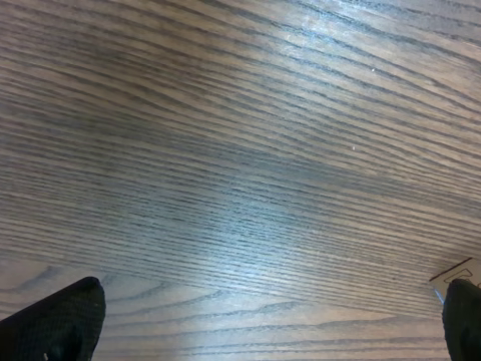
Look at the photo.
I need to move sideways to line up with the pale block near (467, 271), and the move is 12.1 cm right.
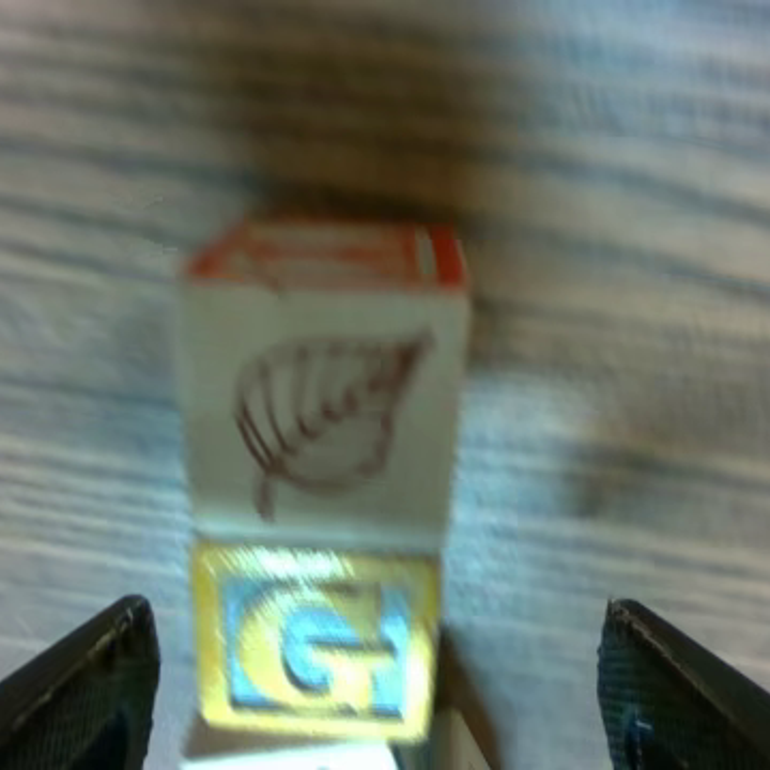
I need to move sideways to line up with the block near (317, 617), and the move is 0.6 cm left.
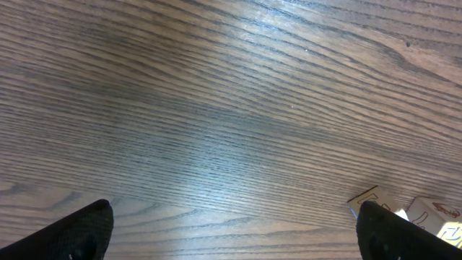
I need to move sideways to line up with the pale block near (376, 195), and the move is 12.2 cm right.
